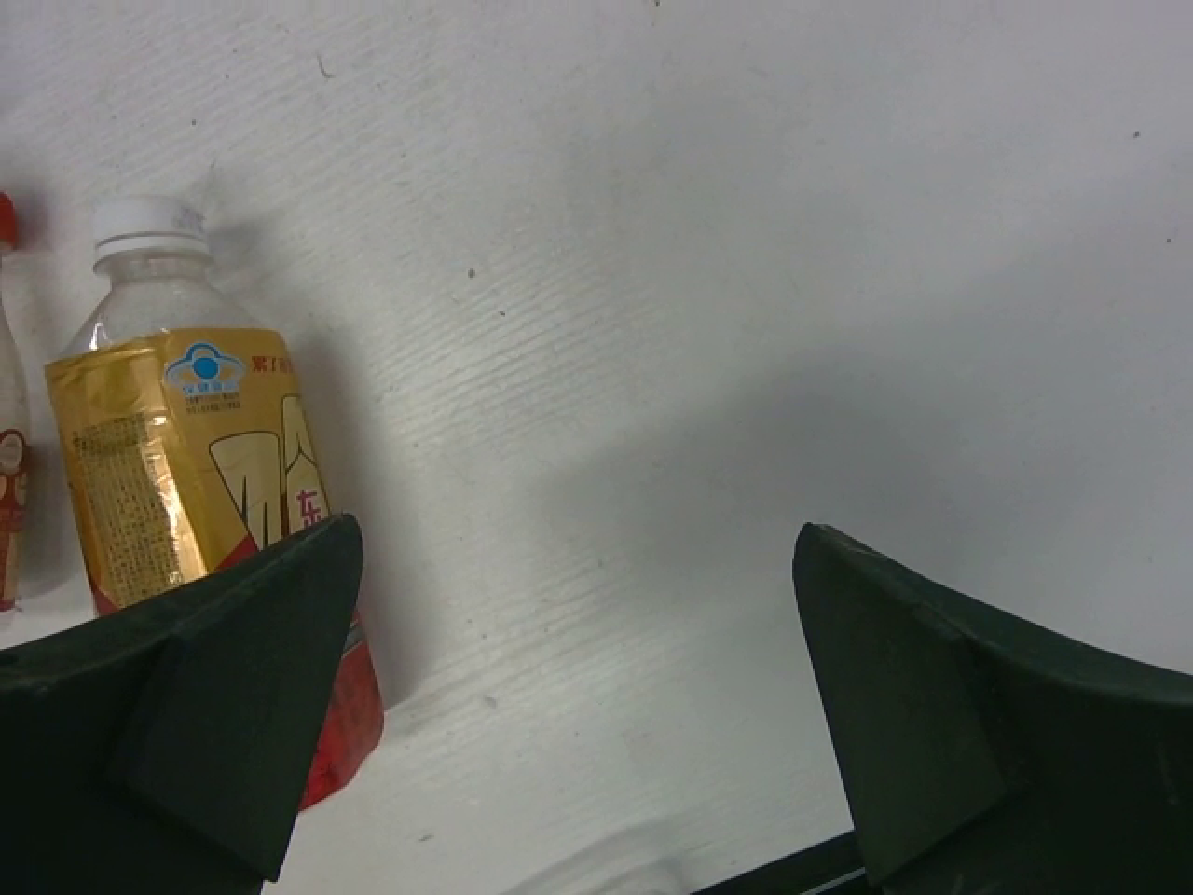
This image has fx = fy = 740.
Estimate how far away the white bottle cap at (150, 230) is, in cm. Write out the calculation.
True span: about 1.5 cm
Edges: (148, 197), (152, 249)
Apparent span = sqrt((152 - 148)^2 + (249 - 197)^2) = 52 px
Depth = focal length * true span / apparent span = 740 * 1.5 / 52 = 21.3 cm
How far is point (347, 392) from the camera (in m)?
0.249
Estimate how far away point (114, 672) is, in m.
0.073
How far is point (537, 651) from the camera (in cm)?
25.2
